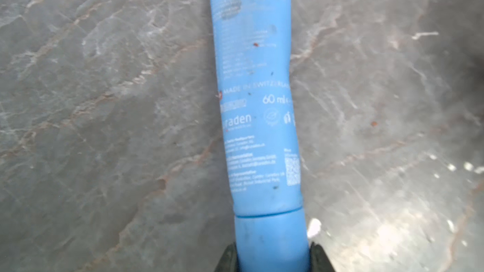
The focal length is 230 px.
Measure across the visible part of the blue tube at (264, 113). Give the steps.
Actual size ≈ 2.9 cm
Edges: (221, 118), (293, 111)
Apparent size = √((293 - 221)² + (118 - 111)²) = 72 px
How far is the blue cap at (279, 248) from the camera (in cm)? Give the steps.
Actual size ≈ 2.6 cm
Edges: (237, 254), (308, 245)
Apparent size = √((308 - 237)² + (254 - 245)²) = 72 px
Distance from the camera = focal length · actual size / apparent size = 230 · 2.6 / 72 = 8.3 cm
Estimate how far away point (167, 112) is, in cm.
11.5
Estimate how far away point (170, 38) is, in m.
0.120
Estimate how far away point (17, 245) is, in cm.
10.3
